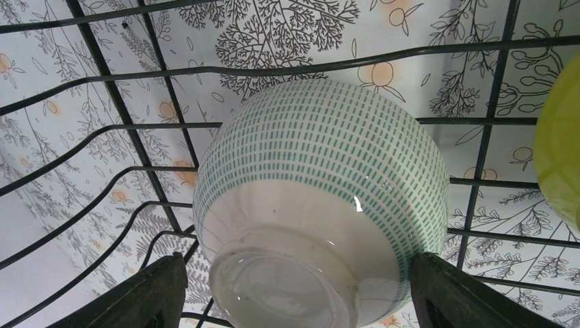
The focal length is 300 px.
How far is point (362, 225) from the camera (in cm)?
8.6
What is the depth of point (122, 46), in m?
0.160
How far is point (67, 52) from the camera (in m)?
0.174
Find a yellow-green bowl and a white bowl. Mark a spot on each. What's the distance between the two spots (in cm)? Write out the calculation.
Yellow-green bowl: pixel (557, 146), depth: about 8.9 cm
White bowl: pixel (321, 191), depth: about 8.6 cm
Gap in the image plane: about 7.4 cm
Depth gap = 8.9 - 8.6 = 0.3 cm
Straight-line distance = sqrt(gap in the image plane^2 + depth gap^2) = sqrt(7.4^2 + 0.3^2) = 7.4 cm
